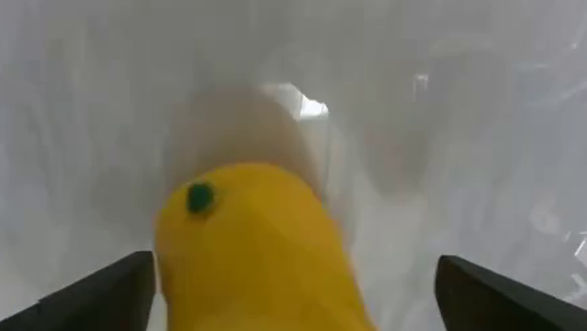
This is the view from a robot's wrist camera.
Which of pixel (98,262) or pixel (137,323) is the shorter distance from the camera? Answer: Of pixel (98,262) and pixel (137,323), the camera is closer to pixel (137,323).
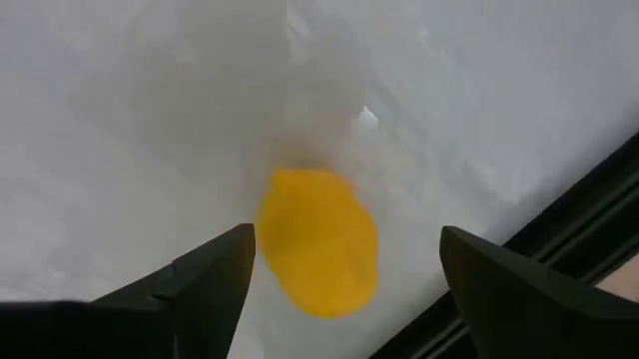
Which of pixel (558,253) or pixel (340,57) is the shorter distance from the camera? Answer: Of pixel (558,253) and pixel (340,57), the camera is closer to pixel (340,57).
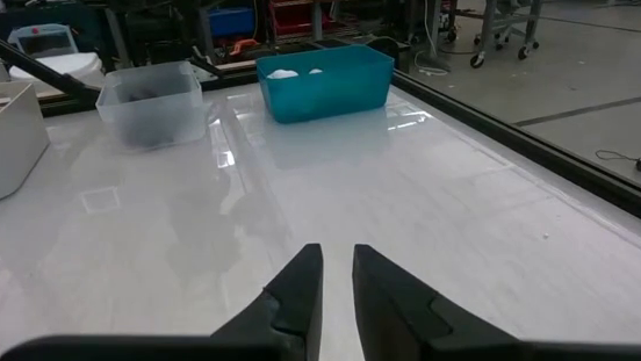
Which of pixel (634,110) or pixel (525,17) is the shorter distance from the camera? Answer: Of pixel (634,110) and pixel (525,17), the camera is closer to pixel (634,110).
